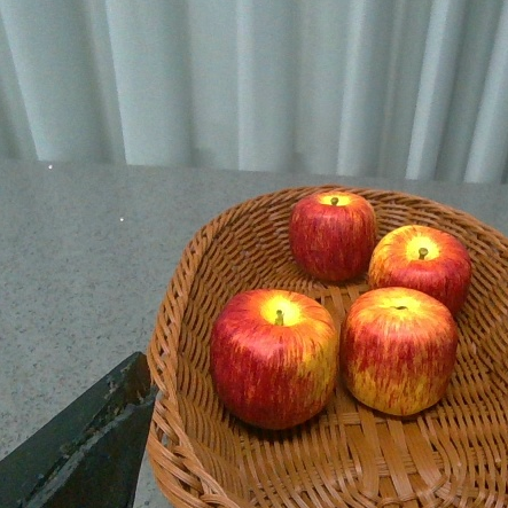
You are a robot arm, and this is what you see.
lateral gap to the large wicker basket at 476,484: 0.083 m to the right.
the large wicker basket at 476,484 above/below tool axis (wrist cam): 0.139 m down.
